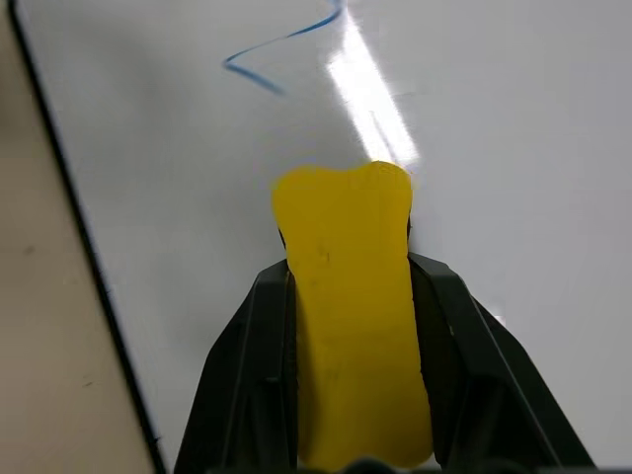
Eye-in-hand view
Prompt: Say whether the spot at pixel (466, 440) sits closer to the lens than the spot at pixel (403, 78) does. Answer yes or no.
Response: Yes

Prompt: Say whether the spot at pixel (287, 198) sits closer to the lens than the spot at pixel (112, 273) does. Answer yes or no.
Response: Yes

Prompt: Say whether the spot at pixel (384, 381) sits closer to the lens than the spot at pixel (109, 371) does. Answer yes or no.
Response: Yes

Prompt: How far back from the lens is the eraser at (352, 305)?
Response: 8 cm

Prompt: Tell me the distance from the camera to the spot at pixel (315, 277).
Response: 8 cm

Prompt: Determine the distance from the spot at pixel (384, 381) to the spot at pixel (109, 371).
Response: 10 cm

Prompt: Estimate the true distance between the spot at pixel (287, 198) and the eraser at (352, 305).
Response: 3 cm

